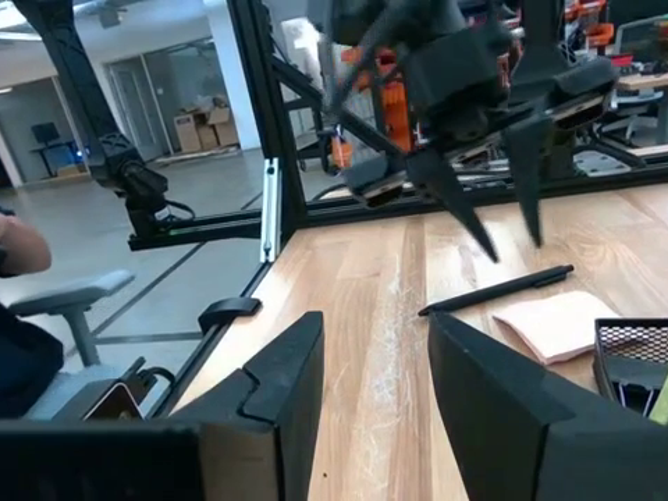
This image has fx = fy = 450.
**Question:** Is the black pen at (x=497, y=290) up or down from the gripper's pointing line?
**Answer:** down

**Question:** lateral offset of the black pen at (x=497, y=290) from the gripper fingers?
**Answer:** 12.9 cm to the right

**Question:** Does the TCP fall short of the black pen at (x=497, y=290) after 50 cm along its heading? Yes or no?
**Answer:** no

